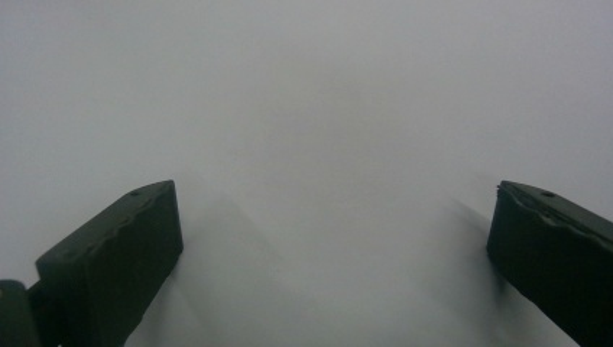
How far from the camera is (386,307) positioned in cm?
8.8

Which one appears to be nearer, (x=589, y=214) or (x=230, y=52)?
(x=589, y=214)

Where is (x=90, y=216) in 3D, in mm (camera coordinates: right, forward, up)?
(-68, 99, -14)

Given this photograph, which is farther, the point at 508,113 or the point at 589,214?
the point at 508,113

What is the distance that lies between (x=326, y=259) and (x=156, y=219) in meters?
0.048

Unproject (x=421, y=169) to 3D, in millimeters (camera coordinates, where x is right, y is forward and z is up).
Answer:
(39, 107, 1)

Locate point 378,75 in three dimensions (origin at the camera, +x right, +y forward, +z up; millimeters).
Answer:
(29, 126, 39)

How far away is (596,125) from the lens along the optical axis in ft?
0.377

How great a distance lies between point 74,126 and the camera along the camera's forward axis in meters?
0.115

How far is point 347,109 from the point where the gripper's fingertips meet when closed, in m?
0.032

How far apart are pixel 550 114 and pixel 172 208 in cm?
13.5

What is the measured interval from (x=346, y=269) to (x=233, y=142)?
5.8cm

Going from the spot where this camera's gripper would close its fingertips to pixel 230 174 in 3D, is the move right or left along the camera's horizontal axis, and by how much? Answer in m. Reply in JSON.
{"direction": "left", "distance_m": 0.034}

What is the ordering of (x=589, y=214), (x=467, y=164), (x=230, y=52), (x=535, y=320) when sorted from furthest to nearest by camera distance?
(x=230, y=52) → (x=467, y=164) → (x=535, y=320) → (x=589, y=214)

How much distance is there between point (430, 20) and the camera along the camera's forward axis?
0.140 metres

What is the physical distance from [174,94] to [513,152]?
127 mm

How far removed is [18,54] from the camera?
0.131 meters

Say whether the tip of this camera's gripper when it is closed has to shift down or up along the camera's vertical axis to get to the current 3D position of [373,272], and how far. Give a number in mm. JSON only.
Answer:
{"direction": "down", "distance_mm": 23}

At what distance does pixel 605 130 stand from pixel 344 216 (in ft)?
0.335

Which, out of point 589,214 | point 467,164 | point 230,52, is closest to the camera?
point 589,214

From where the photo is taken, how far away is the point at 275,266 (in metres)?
0.093

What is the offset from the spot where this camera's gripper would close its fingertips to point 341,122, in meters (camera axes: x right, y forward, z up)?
(0.004, 0.003, 0.025)

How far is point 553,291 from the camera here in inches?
2.49

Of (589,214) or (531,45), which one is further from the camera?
(531,45)

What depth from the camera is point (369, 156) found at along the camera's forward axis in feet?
0.359

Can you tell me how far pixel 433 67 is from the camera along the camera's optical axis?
5.02 inches
